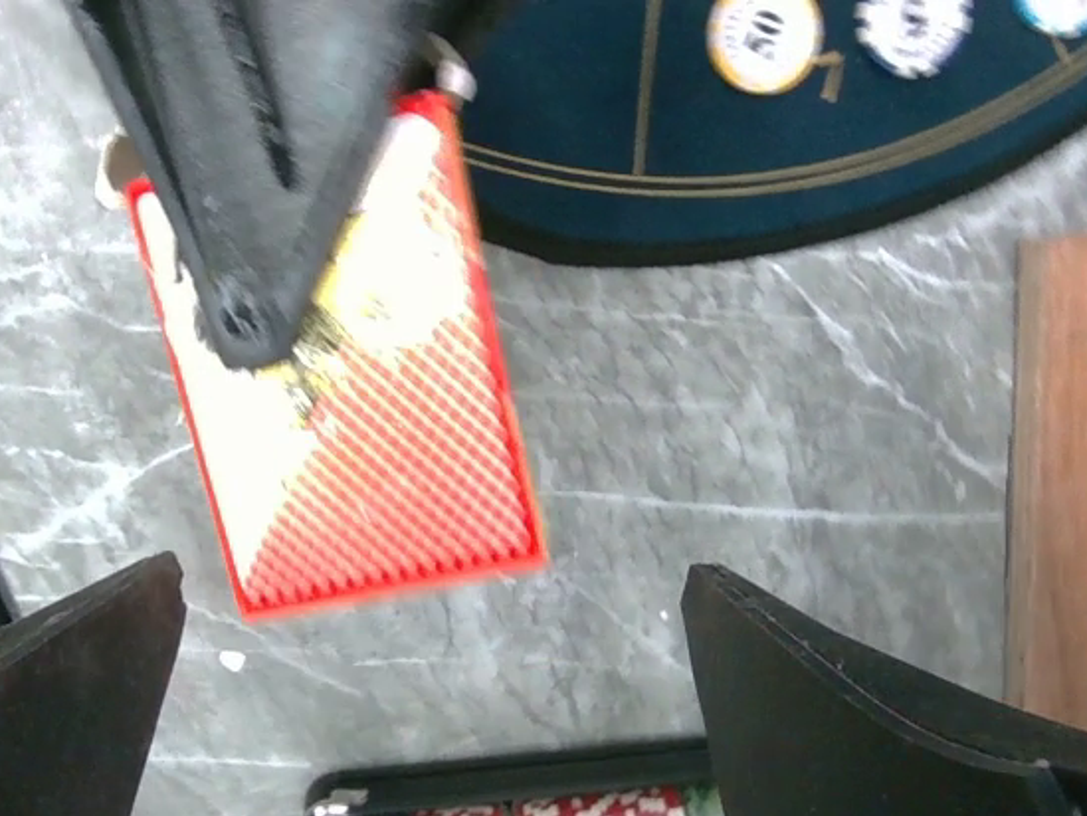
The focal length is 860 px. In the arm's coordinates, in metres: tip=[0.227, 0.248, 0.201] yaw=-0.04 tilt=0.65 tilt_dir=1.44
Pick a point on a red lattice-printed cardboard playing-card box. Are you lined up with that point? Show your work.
Red lattice-printed cardboard playing-card box: pixel (363, 464)
Where the gripper would land if it went straight down: (427, 544)
Gap right in the picture ≈ -0.013 m
Gap up in the picture ≈ 0.016 m
Picture right, in the arm's axes = (cos(yaw), sin(yaw)) = (cos(-0.04), sin(-0.04)) = (0.999, -0.040)
Picture up, in the arm's axes = (-sin(yaw), cos(yaw)) = (0.040, 0.999)
Move = gap right · picture right + gap up · picture up = -0.013 · (0.999, -0.040) + 0.016 · (0.040, 0.999) = (-0.012, 0.017) m
New position = tip + move = (0.227, 0.248) + (-0.012, 0.017) = (0.215, 0.265) m
Length of the move = √((-0.012)² + 0.017²) = 0.021 m
Lined up (within 0.02 m)? 0.021 ≥ 0.02, so no
